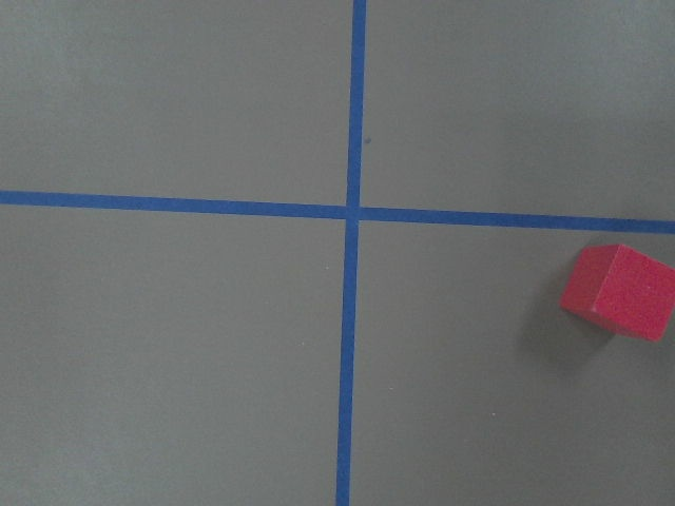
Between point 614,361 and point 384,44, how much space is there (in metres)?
0.30

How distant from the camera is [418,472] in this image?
1.219 ft

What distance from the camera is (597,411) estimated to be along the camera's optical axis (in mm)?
373

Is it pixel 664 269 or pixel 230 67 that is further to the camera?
pixel 230 67

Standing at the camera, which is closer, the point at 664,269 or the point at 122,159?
the point at 664,269

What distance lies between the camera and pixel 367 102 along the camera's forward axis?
0.38 metres

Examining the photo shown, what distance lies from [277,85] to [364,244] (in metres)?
0.14

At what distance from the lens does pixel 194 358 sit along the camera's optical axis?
375 millimetres

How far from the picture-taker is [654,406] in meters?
0.37

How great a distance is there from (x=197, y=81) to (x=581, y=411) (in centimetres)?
39.0

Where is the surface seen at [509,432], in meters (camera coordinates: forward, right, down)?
(0.372, 0.131, 0.135)

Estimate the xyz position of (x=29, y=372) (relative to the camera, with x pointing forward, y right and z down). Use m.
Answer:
(0.375, -0.237, 0.090)

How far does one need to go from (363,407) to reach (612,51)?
339 mm

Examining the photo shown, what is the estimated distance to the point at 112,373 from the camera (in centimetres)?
37.5

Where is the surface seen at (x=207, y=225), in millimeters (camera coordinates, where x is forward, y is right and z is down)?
(378, -101, -23)

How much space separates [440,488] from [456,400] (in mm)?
68

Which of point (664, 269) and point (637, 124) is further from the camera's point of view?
point (637, 124)

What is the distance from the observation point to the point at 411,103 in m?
0.38

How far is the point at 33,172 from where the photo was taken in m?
0.38

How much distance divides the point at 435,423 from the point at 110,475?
25.1 centimetres

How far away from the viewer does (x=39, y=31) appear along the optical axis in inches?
15.12
